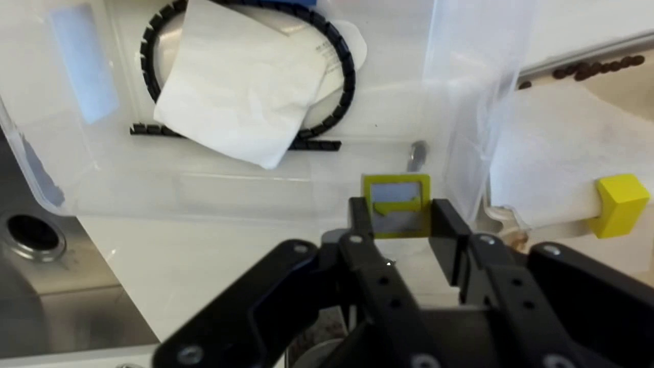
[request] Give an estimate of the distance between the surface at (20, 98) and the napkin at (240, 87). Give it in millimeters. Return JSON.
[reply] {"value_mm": 157}
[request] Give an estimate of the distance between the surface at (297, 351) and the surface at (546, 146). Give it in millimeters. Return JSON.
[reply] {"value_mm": 320}
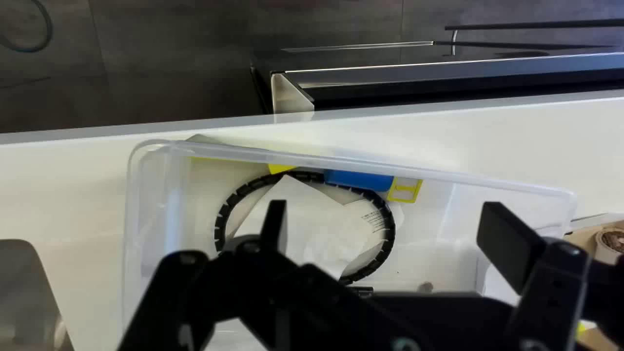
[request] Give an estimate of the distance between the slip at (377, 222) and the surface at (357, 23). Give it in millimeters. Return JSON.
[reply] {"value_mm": 927}
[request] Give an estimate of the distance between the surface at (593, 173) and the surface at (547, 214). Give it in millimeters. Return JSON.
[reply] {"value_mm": 70}
